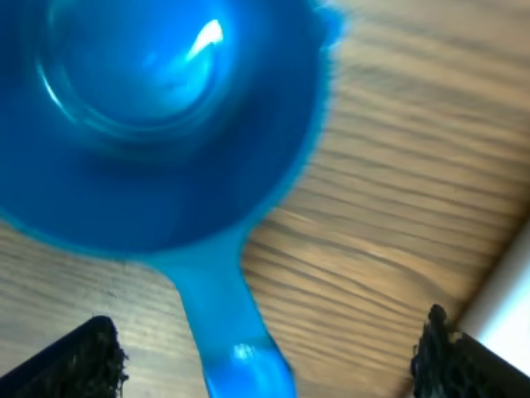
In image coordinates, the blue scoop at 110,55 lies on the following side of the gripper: left.
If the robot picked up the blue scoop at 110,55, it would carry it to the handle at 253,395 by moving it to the right in the frame.
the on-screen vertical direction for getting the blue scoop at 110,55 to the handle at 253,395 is down
